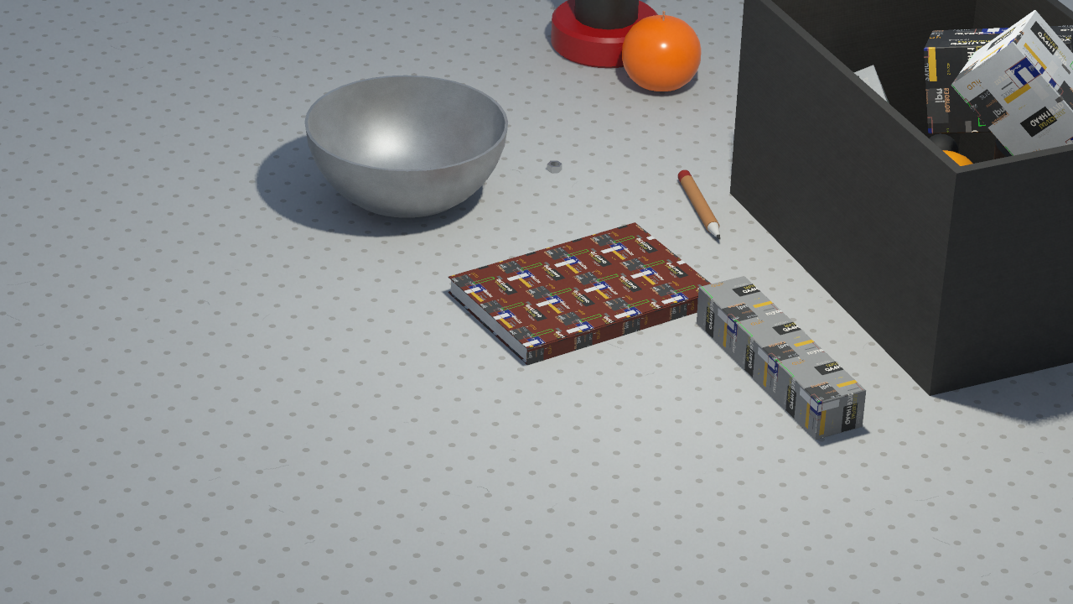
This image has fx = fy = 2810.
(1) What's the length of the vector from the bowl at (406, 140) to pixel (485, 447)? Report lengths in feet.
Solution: About 1.6ft
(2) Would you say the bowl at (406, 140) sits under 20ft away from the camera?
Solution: Yes
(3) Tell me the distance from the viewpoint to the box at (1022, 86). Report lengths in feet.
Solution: About 7.9ft
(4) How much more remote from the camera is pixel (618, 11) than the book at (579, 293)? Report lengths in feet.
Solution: About 1.3ft
